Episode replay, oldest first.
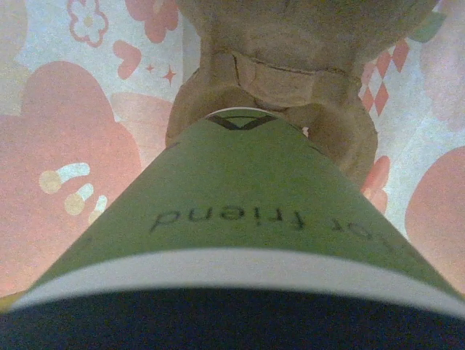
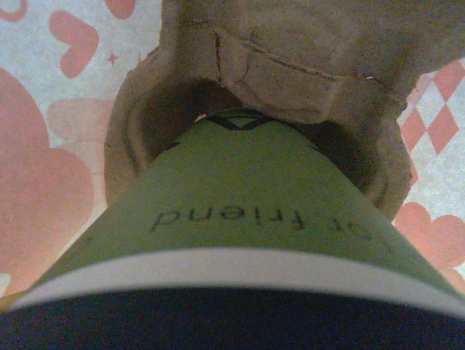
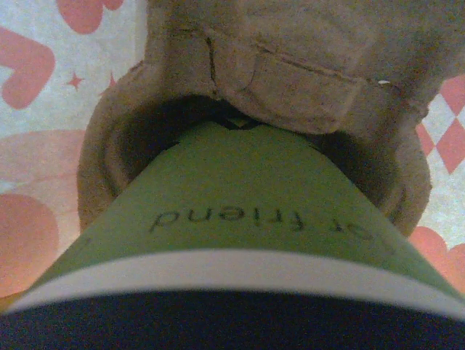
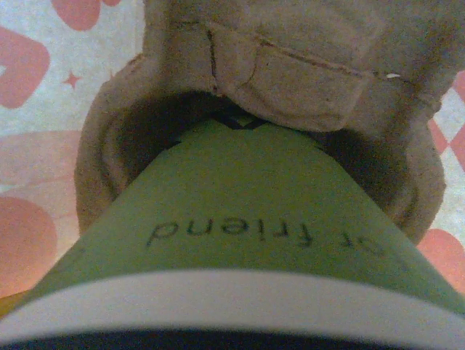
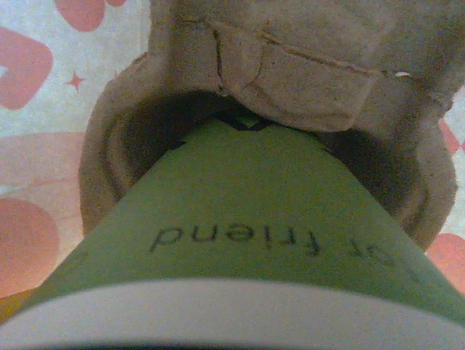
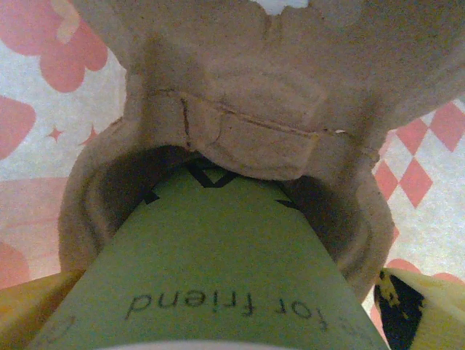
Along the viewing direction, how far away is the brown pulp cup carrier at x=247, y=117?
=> 0.094 metres
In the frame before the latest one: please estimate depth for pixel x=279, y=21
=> 0.078 metres
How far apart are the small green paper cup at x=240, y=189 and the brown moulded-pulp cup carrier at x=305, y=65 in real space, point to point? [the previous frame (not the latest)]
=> 0.048 metres
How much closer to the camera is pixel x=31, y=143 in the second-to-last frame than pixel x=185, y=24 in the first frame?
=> 0.048 metres
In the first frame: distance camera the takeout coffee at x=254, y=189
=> 0.067 metres
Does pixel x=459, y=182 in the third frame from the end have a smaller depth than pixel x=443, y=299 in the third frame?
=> Nope
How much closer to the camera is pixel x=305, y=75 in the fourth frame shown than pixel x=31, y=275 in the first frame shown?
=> 0.216 metres
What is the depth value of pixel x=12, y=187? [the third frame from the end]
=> 0.136 metres
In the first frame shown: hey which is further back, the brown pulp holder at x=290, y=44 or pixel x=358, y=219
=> The brown pulp holder at x=290, y=44
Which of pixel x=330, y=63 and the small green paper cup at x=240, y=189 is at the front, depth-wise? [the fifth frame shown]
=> The small green paper cup at x=240, y=189
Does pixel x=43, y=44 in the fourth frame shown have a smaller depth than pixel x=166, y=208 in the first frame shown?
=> Nope
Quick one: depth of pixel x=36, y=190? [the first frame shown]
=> 0.243 metres
